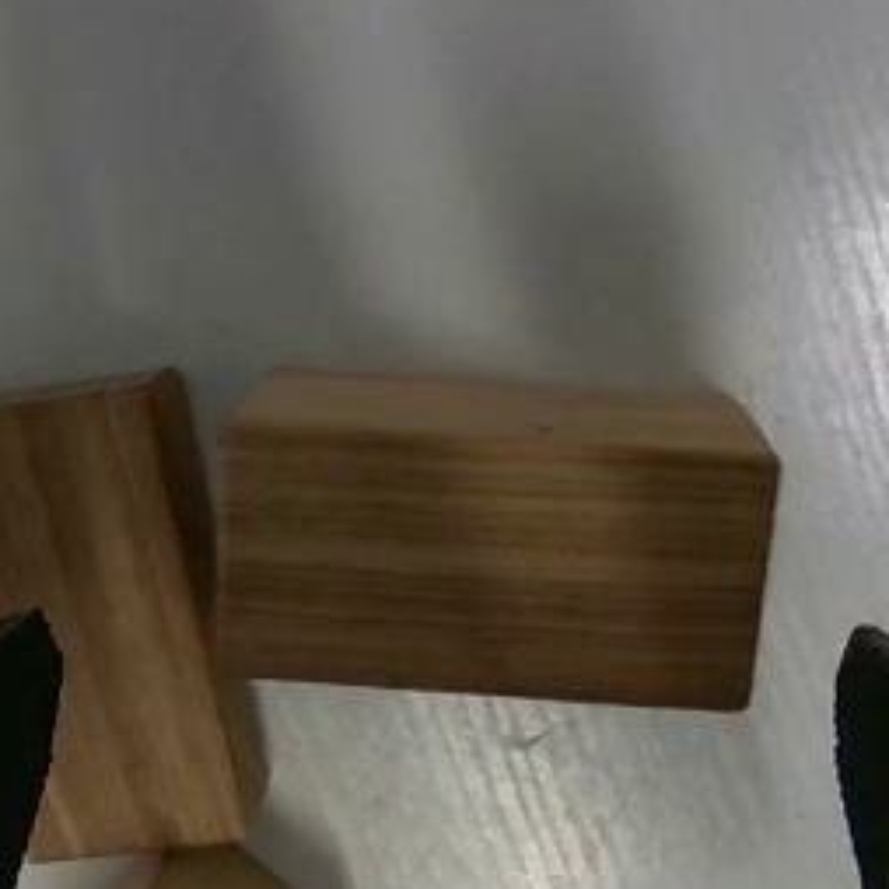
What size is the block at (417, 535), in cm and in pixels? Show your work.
Real size ≈ 5.8 cm
Edge pixels: (227, 524), (768, 556)
Apparent size = sqrt((768 - 227)^2 + (556 - 524)^2) = 542 px
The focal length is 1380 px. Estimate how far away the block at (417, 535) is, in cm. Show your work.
Depth = focal length * real size / apparent size = 1380 * 5.8 / 542 = 14.8 cm
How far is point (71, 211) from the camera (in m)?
0.17
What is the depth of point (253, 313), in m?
0.17
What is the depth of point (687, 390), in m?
0.17
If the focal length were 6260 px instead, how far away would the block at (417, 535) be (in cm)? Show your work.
Depth = focal length * real size / apparent size = 6260 * 5.8 / 542 = 67.0 cm
